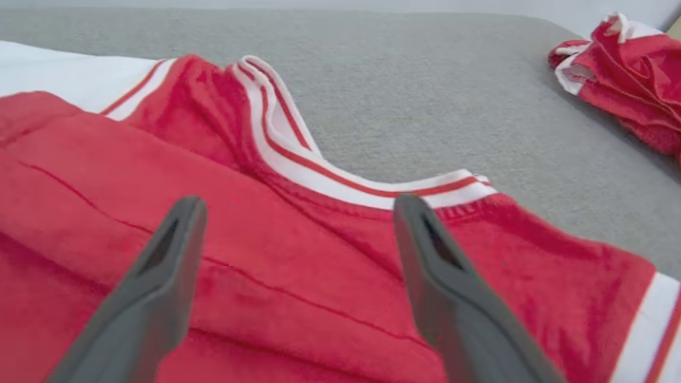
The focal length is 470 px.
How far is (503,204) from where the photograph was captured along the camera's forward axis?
0.700 ft

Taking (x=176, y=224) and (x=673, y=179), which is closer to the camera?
(x=176, y=224)

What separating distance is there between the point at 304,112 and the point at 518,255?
0.454ft

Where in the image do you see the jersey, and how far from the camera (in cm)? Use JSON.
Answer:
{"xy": [61, 189], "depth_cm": 15.5}

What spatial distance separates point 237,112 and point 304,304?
11.0 centimetres

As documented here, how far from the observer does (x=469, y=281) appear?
81 mm

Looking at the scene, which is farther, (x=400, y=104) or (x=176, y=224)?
(x=400, y=104)

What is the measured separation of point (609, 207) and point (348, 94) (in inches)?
7.25

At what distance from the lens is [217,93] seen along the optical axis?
243mm

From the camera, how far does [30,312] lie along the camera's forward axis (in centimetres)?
15.4

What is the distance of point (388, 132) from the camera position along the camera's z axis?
0.29 meters

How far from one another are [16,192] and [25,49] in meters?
0.14

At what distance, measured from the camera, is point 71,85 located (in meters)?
0.23

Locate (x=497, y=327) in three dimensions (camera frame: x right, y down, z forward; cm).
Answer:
(2.3, 2.0, 7.4)

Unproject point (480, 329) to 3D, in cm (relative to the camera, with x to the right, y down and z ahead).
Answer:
(2.0, 2.0, 7.4)

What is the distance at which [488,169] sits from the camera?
29.9cm

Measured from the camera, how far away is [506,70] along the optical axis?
415 millimetres

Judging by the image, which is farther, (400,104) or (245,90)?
(400,104)
